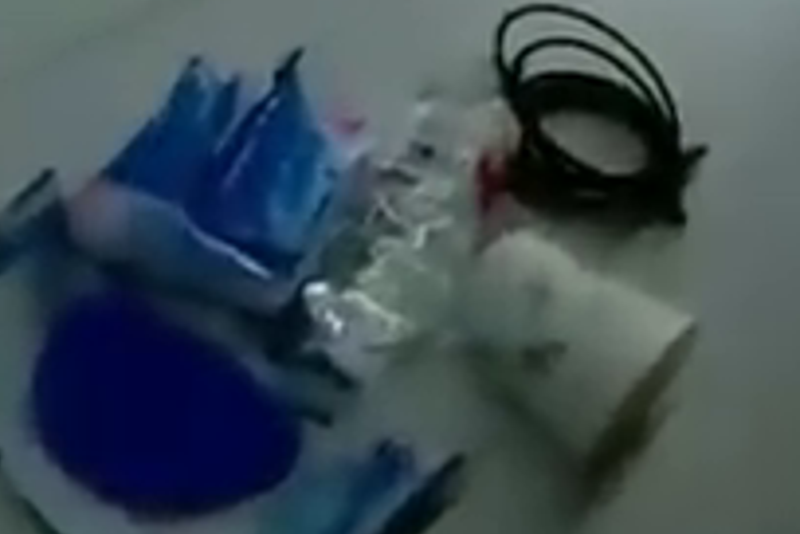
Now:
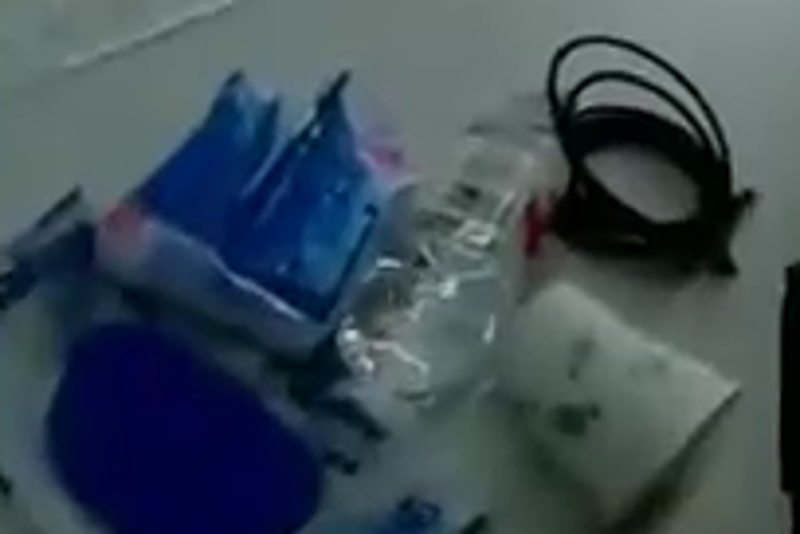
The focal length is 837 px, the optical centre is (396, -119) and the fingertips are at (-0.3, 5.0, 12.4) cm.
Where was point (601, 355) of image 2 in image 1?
[559, 298]
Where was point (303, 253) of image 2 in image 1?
[269, 216]
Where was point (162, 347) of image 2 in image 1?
[139, 314]
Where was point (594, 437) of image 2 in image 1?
[558, 377]
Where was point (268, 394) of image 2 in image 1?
[242, 352]
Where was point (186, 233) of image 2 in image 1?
[156, 204]
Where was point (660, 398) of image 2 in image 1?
[618, 335]
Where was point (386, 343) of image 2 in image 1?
[353, 294]
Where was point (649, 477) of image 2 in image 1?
[613, 410]
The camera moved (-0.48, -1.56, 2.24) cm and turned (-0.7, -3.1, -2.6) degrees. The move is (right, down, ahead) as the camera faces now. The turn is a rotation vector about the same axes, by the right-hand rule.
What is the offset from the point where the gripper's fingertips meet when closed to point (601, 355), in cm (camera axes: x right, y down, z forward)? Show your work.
Same point in image 1: (559, 298)
Lens distortion: too large to triangulate
Depth: about 26.6 cm
Right of the camera: about 7.6 cm
Down from the camera: about 17.4 cm
From the fingertips = (right, down, depth) - fingertips = (7.6, 17.4, 26.6) - (-0.3, 5.0, 12.4) = (7.9, 12.4, 14.2) cm
Between the fingers? no
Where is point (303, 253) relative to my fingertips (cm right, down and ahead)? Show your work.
Same point in image 1: (269, 216)
Lens distortion: too large to triangulate
Depth: about 31.1 cm
Right of the camera: about -3.7 cm
Down from the camera: about 14.9 cm
From the fingertips = (right, down, depth) - fingertips = (-3.7, 14.9, 31.1) - (-0.3, 5.0, 12.4) = (-3.4, 9.9, 18.7) cm
Between the fingers? no
